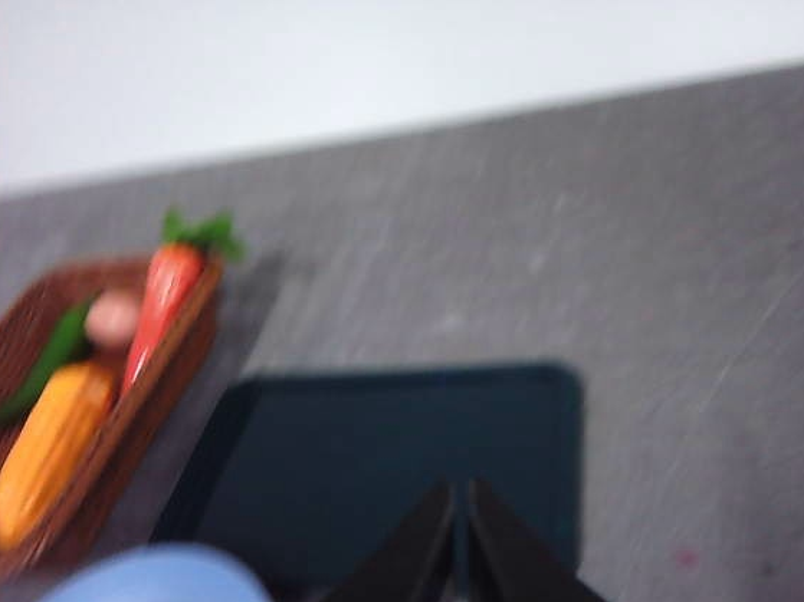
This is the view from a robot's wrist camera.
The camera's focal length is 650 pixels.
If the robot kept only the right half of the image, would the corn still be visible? no
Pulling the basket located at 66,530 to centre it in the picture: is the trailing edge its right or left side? left
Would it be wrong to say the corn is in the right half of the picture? yes
